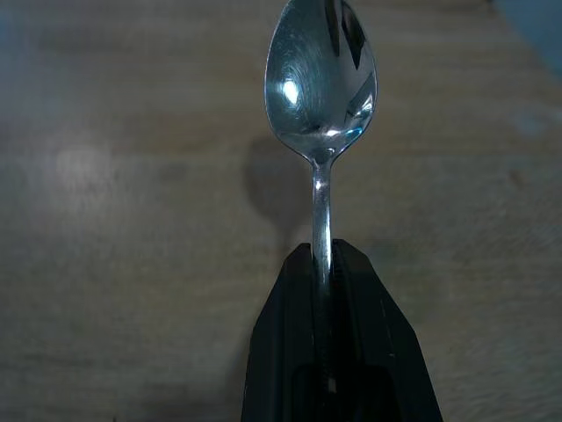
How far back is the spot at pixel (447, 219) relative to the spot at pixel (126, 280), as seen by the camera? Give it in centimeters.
It's 3.2cm farther away.
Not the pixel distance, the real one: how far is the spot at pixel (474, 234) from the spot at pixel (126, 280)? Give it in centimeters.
It's about 14.8cm.
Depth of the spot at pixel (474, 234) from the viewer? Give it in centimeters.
The spot at pixel (474, 234) sits about 16.1cm away.
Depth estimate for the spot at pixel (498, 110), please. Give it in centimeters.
I'd estimate 21.7cm.
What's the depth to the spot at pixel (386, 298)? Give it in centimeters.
Maybe 7.7cm.
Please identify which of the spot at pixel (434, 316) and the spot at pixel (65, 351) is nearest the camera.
It looks like the spot at pixel (65, 351) is nearer.
